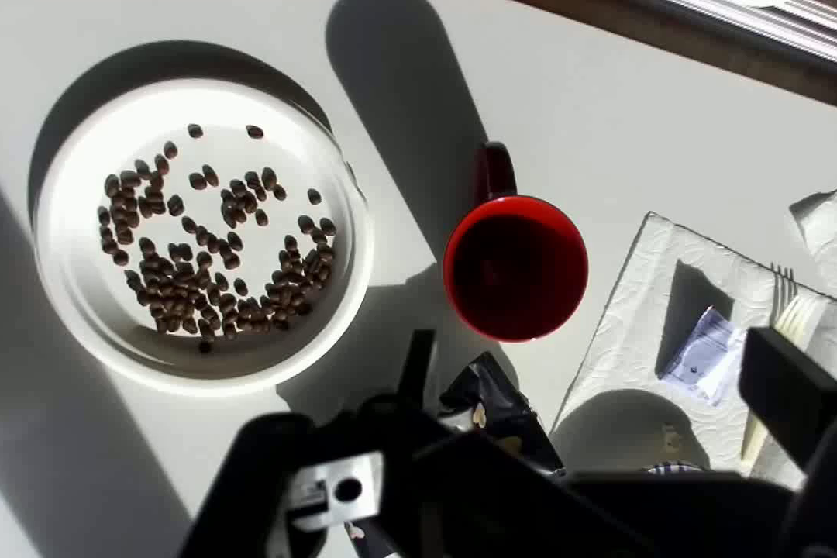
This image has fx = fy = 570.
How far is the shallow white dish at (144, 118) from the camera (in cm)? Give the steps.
Actual span ≈ 22.3 cm
Edges: (54, 308), (349, 168)
Apparent span = √((349 − 54)² + (308 − 168)²) = 327 px
Distance from the camera = focal length × actual span ÷ apparent span = 570 × 22.3 ÷ 327 = 38.9 cm
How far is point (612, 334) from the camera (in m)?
0.464
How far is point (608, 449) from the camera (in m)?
0.470
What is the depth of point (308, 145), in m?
0.412
